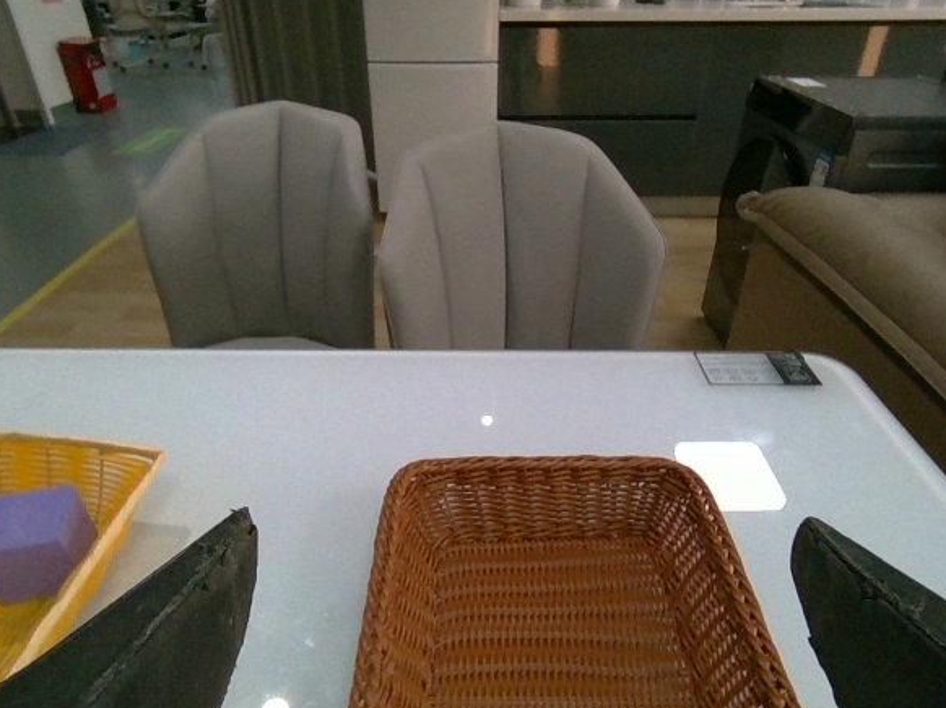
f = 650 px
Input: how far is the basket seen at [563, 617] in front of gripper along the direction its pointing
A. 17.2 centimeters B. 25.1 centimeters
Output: B
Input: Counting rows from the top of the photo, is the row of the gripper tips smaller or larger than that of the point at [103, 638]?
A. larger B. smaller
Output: B
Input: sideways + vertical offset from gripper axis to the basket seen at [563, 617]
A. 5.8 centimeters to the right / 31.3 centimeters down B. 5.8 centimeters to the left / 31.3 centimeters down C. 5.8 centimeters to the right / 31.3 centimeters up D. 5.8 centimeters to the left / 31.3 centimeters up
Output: A
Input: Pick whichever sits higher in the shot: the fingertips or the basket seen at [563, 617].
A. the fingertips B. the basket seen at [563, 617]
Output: A
